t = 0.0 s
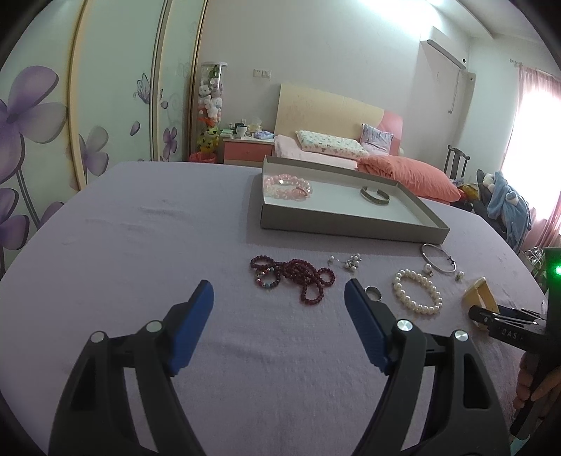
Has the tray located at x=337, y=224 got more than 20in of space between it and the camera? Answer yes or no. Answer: No.
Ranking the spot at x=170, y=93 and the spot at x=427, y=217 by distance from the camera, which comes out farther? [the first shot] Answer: The spot at x=170, y=93.
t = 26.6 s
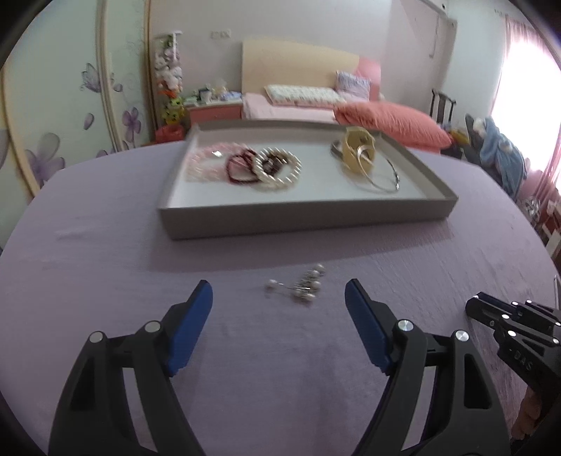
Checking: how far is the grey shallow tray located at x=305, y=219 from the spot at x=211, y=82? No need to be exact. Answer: Approximately 83in.
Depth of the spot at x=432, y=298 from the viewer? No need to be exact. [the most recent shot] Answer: Approximately 6in.
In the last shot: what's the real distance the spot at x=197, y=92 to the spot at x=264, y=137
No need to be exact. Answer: Approximately 74in.
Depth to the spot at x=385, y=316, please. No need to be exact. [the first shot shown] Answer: Approximately 3in.
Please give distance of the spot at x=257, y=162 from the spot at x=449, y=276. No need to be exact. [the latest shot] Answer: Approximately 10in.
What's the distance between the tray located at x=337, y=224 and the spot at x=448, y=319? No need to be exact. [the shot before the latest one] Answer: Approximately 8in.
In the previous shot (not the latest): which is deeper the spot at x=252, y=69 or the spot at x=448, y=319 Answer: The spot at x=252, y=69.
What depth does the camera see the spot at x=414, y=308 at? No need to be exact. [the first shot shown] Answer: Approximately 7in.
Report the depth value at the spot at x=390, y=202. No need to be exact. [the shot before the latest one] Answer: Approximately 17in.
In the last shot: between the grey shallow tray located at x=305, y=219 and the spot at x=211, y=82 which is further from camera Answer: The spot at x=211, y=82.
